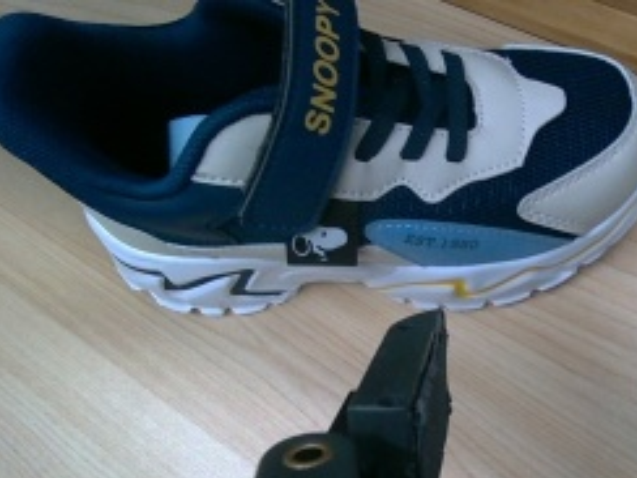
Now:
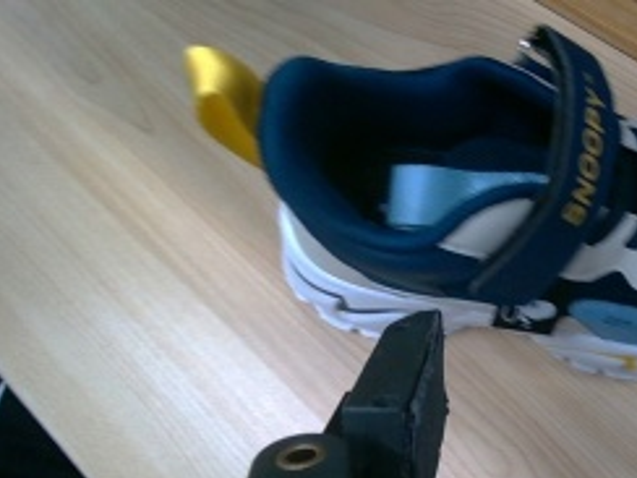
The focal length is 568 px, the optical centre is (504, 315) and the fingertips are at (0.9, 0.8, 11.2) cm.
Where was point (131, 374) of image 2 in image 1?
out of view
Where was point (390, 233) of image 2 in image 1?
[153, 180]
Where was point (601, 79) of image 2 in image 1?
out of view
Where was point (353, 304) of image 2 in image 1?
[176, 279]
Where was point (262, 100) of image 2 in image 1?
out of view
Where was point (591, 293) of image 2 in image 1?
[380, 213]
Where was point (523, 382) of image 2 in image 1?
[366, 330]
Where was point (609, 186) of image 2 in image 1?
[359, 94]
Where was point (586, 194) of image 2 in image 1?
[326, 100]
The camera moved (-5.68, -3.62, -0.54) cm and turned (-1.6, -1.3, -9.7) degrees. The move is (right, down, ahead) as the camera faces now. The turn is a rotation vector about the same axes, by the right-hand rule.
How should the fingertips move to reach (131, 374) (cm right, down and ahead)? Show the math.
Match in image 1: out of view, so can't triangulate
Depth by eye: about 24.9 cm
Right of the camera = (x - centre x) * depth / focal length = (131 - 504) * 24.9 / 568 = -16.4 cm
Down from the camera = (y - centre y) * depth / focal length = (374 - 315) * 24.9 / 568 = 2.6 cm
Offset = (right, down, depth) - fingertips = (-16.4, 2.6, 24.9) - (0.9, 0.8, 11.2) = (-17.3, 1.8, 13.7) cm
Between the fingers? no
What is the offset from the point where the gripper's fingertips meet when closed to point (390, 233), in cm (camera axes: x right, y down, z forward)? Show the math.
Match in image 1: (153, 180)
Lens distortion: small
Corrected for the turn = (153, 180) rotated by (1.6, 1.3, 9.7) degrees = (196, 109)
Shift in x = 196 - 390 = -194 px
Pixels from centre = 196 - 504 = -308 px
Depth = (focal length * move right - pixels from centre * move ahead) / shift = (568 * (-5.68) - (-308) * (-0.54)) / (-194) = (-3226.24 - 166.32) / (-194) = -3392.56 / (-194) = 17.5 cm
Right of the camera = (x - centre x) * depth / focal length = (390 - 504) * 17.5 / 568 = -3.5 cm
Down from the camera = (y - centre y) * depth / focal length = (233 - 315) * 17.5 / 568 = -2.5 cm
Offset = (right, down, depth) - fingertips = (-3.5, -2.5, 17.5) - (0.9, 0.8, 11.2) = (-4.4, -3.3, 6.3) cm
Between the fingers? no
